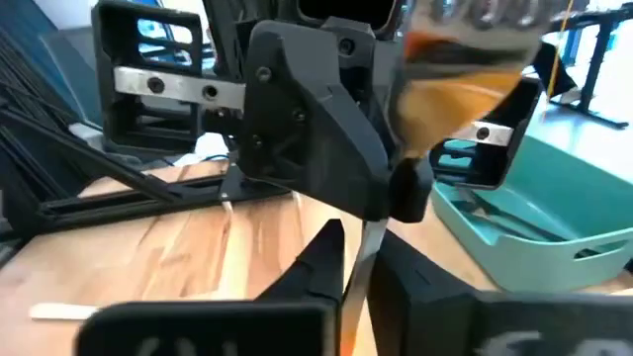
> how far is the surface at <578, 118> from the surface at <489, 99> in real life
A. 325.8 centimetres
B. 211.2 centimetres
A
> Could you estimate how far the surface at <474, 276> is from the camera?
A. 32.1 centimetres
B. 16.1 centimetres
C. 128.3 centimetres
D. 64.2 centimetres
A
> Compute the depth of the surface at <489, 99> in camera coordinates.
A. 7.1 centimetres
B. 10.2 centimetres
A
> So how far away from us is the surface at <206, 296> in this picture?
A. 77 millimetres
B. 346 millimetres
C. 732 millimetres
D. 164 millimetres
B
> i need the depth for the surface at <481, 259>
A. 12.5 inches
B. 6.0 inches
A
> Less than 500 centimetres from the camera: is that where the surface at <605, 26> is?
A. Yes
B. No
A
